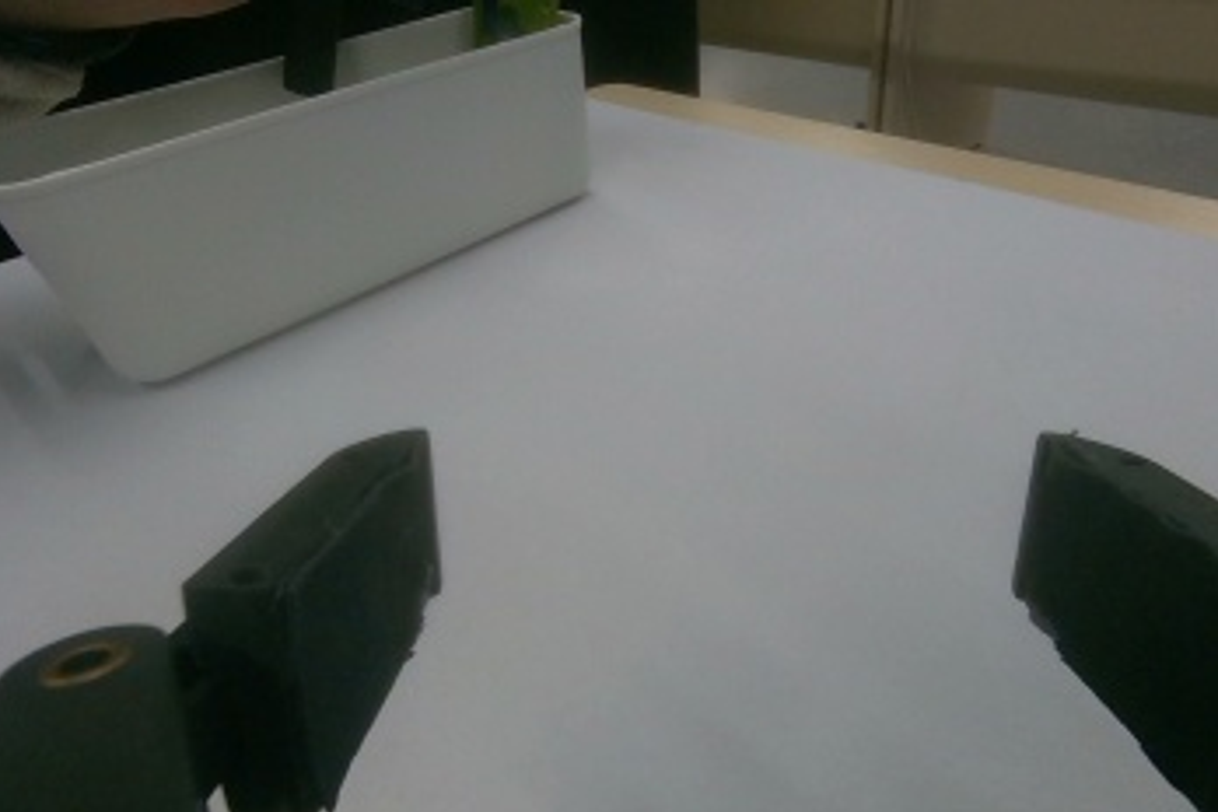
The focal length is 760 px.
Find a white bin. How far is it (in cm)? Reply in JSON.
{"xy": [218, 201], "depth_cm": 31.0}
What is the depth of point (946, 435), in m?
0.262
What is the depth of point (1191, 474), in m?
0.236
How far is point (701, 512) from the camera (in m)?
0.245
